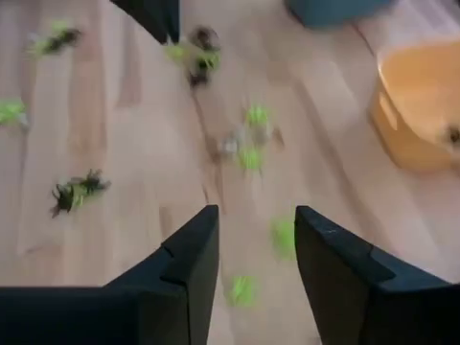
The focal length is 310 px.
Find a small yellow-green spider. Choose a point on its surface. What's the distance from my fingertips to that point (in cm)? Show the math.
Where the fingertips would meet: pixel (264, 222), depth ~ 10.9 cm
Small yellow-green spider: pixel (242, 284), depth ~ 24.1 cm
Ahead = object depth - fingertip depth = 24.1 - 10.9 = 13.2 cm
Right of the fingertips ~ -0.4 cm
Down from the fingertips ~ 7.0 cm
Straight-line distance = sqrt(ahead**2 + right**2 + down**2) = sqrt(13.2**2 + (-0.4)**2 + 7.0**2) = 14.9 cm
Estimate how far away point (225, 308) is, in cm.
23.3
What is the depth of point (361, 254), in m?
0.071
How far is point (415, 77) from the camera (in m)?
0.295
